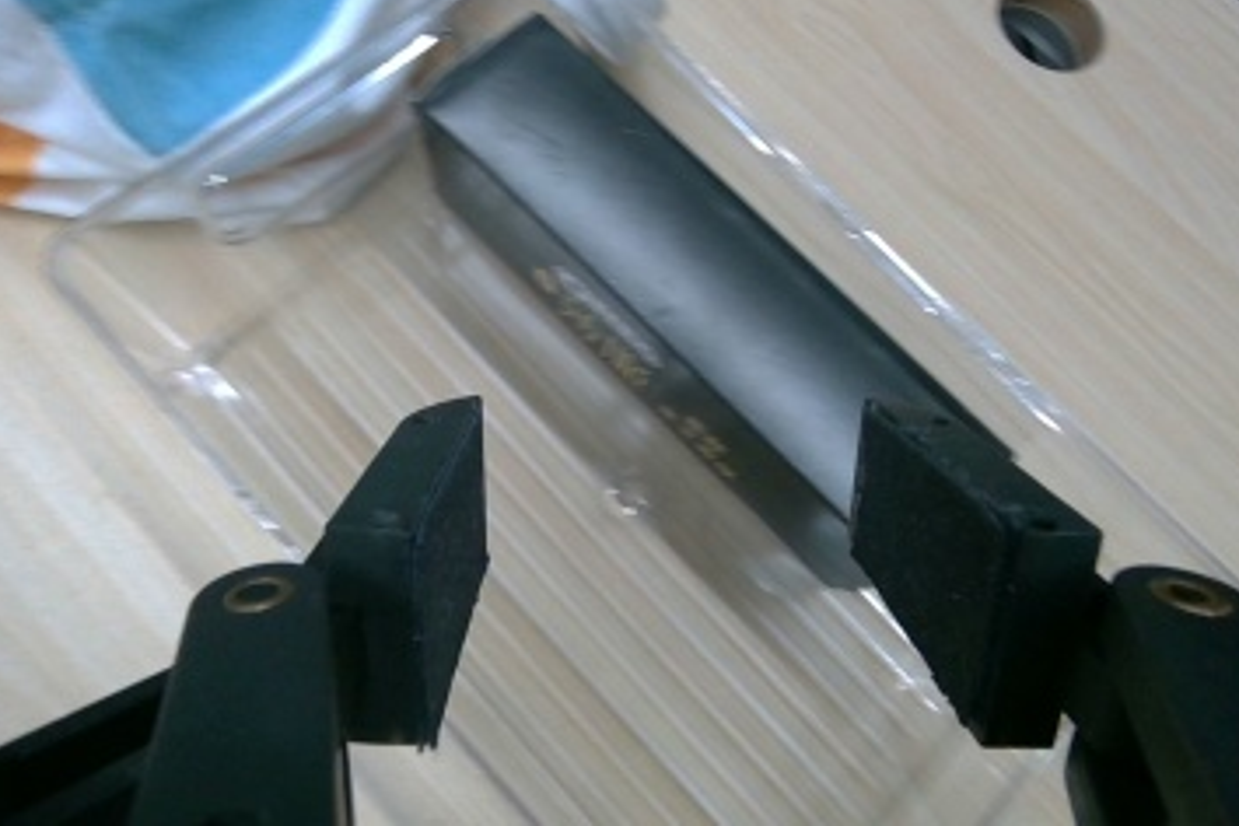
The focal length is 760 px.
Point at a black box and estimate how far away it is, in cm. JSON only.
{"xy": [673, 281], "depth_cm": 20.1}
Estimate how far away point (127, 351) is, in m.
0.240
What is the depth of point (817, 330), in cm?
20.1
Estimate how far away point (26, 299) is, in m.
0.240
